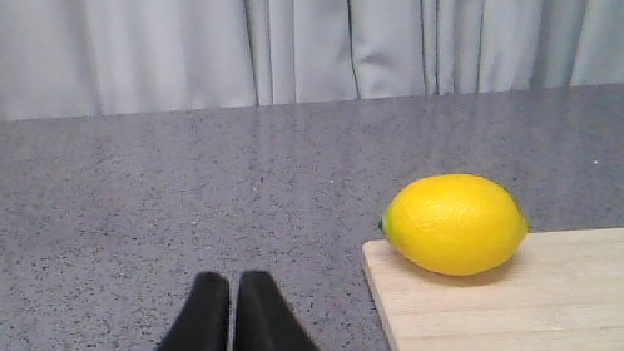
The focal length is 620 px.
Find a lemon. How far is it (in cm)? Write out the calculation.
Position in the image: (456, 223)
Edge pixels: (427, 270), (483, 178)
Size in the image = √((483 − 427)² + (270 − 178)²) = 108 px
Actual size ≈ 7.1 cm
Distance = focal length × actual size ÷ size in the image = 620 × 7.1 ÷ 108 = 40.8 cm
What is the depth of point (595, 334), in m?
0.365
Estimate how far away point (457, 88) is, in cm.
76.0
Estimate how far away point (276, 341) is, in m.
0.085
